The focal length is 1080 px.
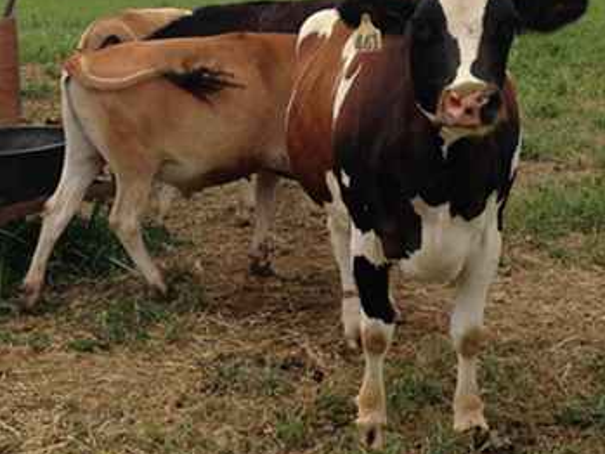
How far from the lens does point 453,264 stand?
4026 millimetres

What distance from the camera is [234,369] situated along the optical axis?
481cm

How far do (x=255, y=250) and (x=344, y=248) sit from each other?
1.27 metres

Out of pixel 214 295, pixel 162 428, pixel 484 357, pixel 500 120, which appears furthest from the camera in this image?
pixel 214 295

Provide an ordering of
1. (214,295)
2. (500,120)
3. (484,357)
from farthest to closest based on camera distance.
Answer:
(214,295) → (484,357) → (500,120)

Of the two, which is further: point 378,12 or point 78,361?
point 78,361

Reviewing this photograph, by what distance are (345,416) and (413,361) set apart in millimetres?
681

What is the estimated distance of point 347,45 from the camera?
15.9 feet

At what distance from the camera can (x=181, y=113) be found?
5744mm

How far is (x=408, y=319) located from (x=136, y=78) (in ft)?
6.26

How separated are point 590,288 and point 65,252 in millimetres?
3017

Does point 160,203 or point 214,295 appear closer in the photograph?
point 214,295

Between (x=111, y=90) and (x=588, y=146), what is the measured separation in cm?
518

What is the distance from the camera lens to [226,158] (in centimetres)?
585

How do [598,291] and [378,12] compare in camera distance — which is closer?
[378,12]

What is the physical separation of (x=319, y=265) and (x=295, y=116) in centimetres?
162

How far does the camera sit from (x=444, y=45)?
3520 mm

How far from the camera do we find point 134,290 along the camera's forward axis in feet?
19.6

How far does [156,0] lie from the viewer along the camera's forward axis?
103 feet

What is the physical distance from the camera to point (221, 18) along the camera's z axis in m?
7.52

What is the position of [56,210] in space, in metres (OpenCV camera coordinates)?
(-1.35, -0.09, 5.87)

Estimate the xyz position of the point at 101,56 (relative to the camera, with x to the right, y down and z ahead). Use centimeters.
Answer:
(-110, -93, 582)

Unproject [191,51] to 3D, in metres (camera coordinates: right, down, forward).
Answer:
(-0.61, -0.97, 5.88)
